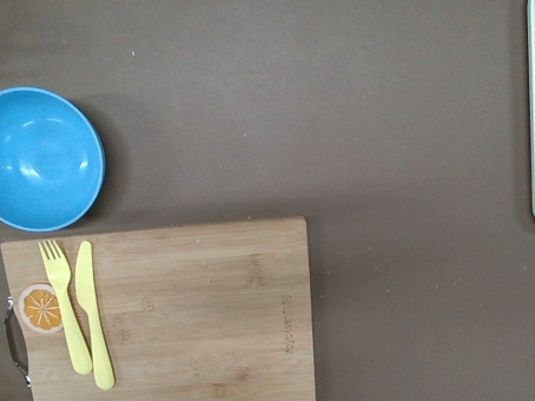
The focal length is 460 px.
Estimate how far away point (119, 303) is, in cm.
50.1
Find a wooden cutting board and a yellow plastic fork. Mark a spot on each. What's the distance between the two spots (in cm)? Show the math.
Wooden cutting board: pixel (205, 304), depth ≈ 50.0 cm
Yellow plastic fork: pixel (57, 263), depth ≈ 48.5 cm
Offset across the image ≈ 16.4 cm
Depth offset = 50.0 - 48.5 = 1.5 cm
Total distance = sqrt(offset across the image^2 + depth offset^2) = sqrt(16.4^2 + 1.5^2) = 16.5 cm
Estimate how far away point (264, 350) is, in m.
0.513
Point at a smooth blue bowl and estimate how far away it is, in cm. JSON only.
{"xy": [33, 157], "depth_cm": 46.4}
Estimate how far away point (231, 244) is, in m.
0.485
